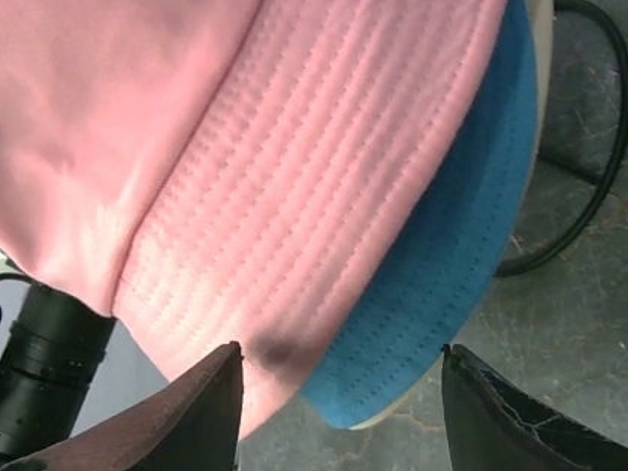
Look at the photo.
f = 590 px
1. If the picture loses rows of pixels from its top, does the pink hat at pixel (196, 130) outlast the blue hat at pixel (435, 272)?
no
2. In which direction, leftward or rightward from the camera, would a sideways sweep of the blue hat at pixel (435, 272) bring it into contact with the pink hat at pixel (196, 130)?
leftward
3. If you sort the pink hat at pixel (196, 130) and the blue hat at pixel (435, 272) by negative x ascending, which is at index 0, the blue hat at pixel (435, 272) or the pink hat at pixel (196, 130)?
the blue hat
